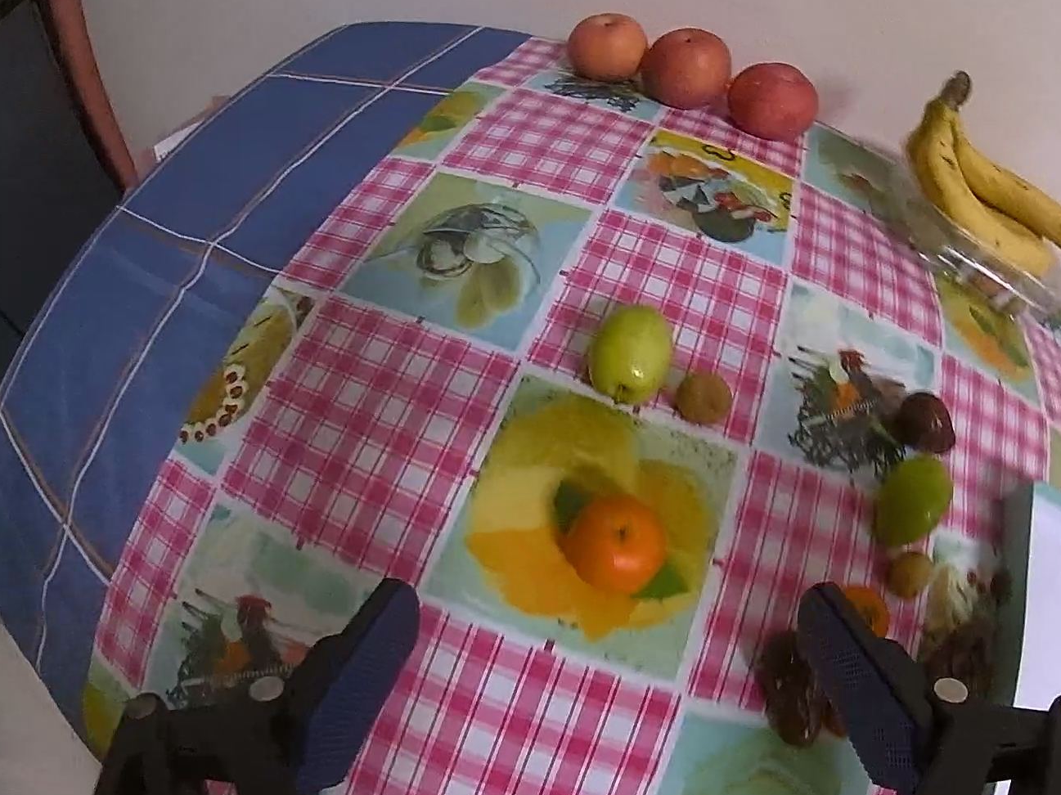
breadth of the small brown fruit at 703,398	3 centimeters
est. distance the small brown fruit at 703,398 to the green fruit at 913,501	12 centimeters
